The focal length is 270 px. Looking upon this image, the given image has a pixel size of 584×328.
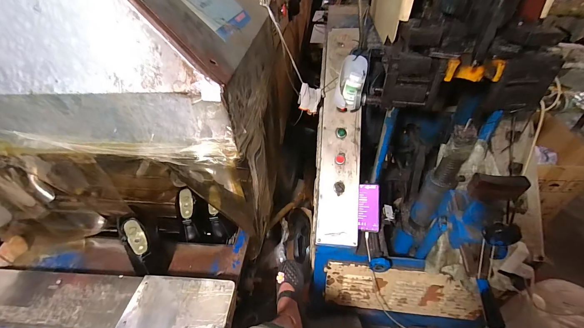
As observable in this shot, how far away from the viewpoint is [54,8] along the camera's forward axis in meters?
0.416

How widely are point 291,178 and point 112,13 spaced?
115.8 cm

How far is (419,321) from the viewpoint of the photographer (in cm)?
109.3

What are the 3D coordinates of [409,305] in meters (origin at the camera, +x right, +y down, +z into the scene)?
(0.428, 0.517, 0.984)

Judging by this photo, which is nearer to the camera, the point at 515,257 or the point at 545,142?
the point at 515,257

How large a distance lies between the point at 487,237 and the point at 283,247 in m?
0.774

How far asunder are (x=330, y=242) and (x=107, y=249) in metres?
0.649

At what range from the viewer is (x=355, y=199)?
846mm

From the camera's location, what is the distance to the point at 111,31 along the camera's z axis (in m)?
0.417

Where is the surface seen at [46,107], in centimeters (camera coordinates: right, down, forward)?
(-44.1, -10.1, 48.4)

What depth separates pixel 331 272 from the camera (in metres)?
0.910

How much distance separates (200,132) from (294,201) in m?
0.819

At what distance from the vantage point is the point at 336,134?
2.902 ft

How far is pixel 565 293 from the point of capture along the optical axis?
0.964 metres

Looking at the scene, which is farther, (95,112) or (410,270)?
(410,270)

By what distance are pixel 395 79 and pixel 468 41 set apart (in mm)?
190

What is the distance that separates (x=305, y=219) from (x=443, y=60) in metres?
0.778

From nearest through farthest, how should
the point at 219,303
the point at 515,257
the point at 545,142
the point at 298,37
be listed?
1. the point at 219,303
2. the point at 515,257
3. the point at 545,142
4. the point at 298,37

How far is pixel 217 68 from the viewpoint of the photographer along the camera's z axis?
45.4 centimetres

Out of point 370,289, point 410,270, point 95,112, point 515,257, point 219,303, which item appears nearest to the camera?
point 95,112

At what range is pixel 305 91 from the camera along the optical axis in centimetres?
88.1

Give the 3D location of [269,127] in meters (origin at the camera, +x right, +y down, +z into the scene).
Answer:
(-0.067, -0.110, 0.813)

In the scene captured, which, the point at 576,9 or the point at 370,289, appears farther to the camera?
the point at 576,9
